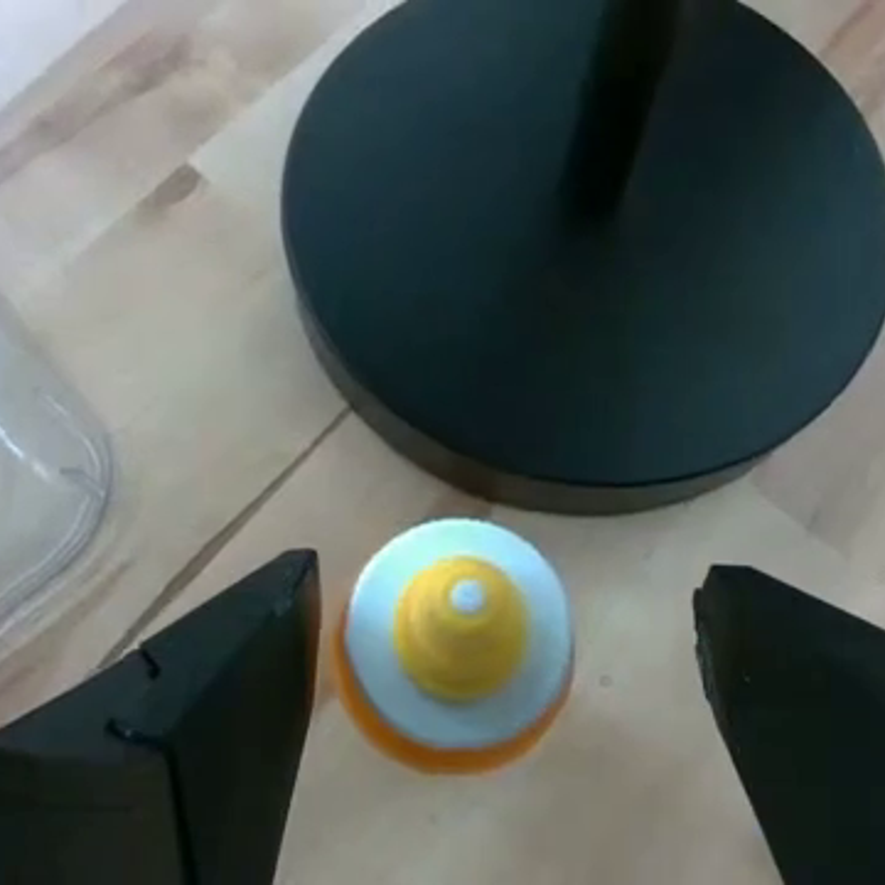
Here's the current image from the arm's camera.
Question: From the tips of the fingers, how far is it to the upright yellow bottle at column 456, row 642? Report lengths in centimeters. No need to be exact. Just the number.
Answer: 3

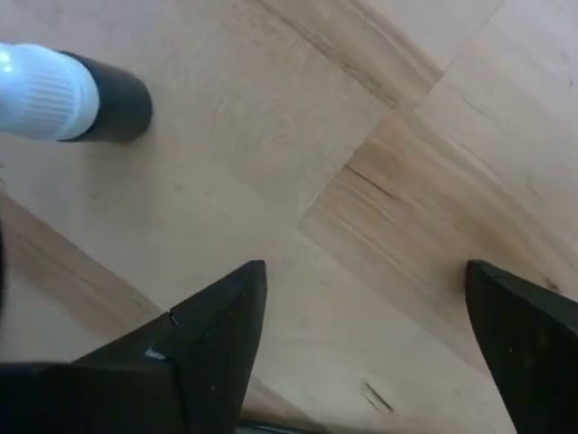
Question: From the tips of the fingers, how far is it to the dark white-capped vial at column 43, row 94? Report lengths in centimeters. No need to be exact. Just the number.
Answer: 8

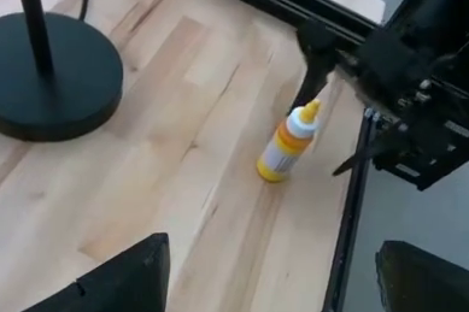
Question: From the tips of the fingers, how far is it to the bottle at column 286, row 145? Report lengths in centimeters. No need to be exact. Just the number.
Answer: 28

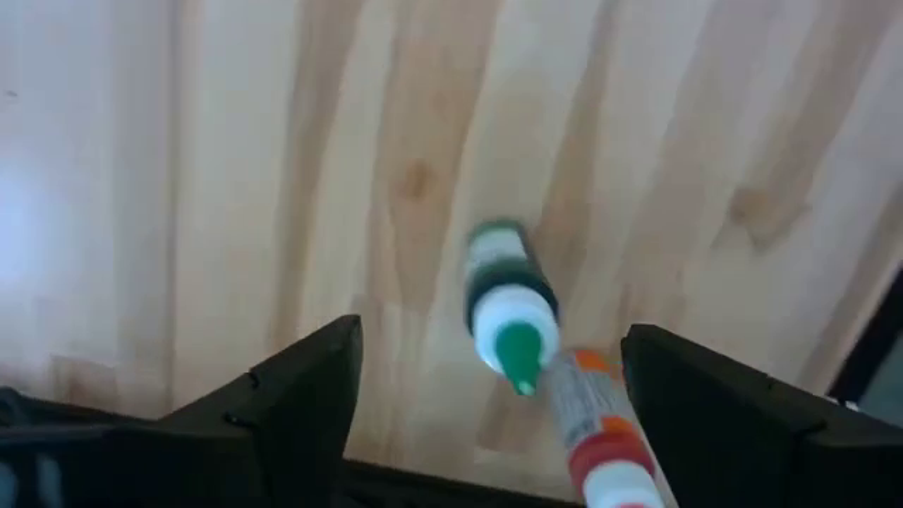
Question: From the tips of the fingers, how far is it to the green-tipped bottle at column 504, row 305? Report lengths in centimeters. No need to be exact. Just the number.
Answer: 4

